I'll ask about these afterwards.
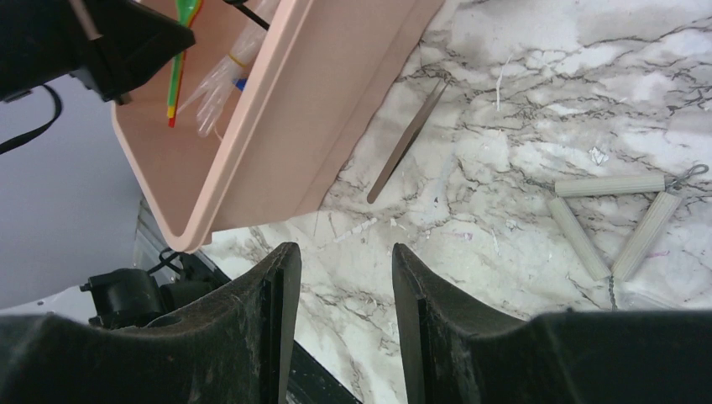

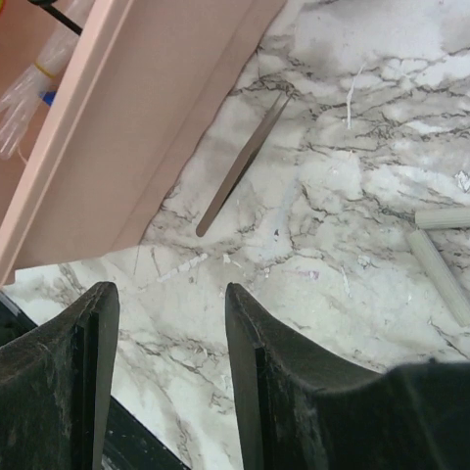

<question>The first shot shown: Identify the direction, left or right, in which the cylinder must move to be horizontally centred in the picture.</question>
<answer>left</answer>
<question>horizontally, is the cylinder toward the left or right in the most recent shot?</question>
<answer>right</answer>
